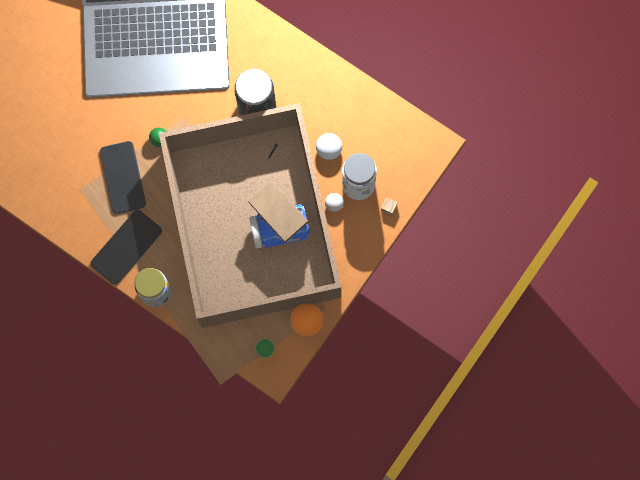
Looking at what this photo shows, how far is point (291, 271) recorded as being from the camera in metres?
3.113

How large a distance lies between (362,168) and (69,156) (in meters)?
0.646

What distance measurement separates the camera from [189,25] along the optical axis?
322.5 centimetres

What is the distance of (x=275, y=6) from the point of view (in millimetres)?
4140

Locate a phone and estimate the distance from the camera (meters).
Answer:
(126, 247), 3.122 meters

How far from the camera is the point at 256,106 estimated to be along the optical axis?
3.055 metres

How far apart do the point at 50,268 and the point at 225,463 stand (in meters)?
0.710

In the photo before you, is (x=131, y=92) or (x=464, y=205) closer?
(x=131, y=92)

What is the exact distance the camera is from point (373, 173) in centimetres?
302.2

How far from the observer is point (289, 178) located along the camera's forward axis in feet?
10.357

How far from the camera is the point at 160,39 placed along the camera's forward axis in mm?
3218

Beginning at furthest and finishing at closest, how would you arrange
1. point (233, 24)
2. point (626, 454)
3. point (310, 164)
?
point (626, 454)
point (233, 24)
point (310, 164)

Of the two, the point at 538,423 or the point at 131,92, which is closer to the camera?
the point at 131,92

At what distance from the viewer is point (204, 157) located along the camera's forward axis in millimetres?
3169

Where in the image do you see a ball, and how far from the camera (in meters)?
(328, 146), 3.117 meters

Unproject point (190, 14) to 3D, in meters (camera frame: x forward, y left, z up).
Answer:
(3.230, 0.284, 0.494)

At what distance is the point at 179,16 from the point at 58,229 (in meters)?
0.537

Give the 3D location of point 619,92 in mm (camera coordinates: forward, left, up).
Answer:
(4074, -828, 408)

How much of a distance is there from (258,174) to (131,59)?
380 millimetres
